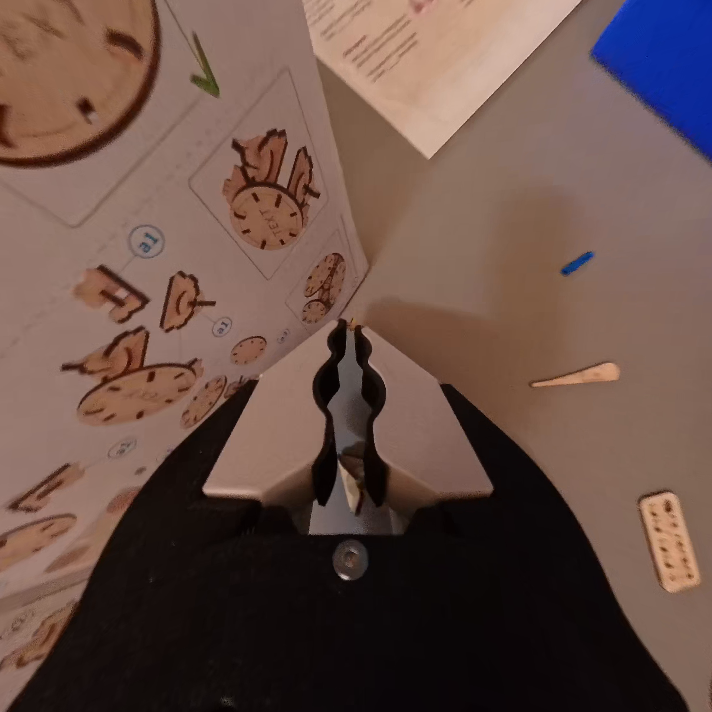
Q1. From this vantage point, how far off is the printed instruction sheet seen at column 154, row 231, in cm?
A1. 6.8

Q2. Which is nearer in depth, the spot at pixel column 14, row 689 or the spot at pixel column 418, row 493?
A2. spot at pixel column 418, row 493

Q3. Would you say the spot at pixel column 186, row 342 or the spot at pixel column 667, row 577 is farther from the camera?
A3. spot at pixel column 667, row 577

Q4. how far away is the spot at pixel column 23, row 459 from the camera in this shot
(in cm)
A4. 7.1

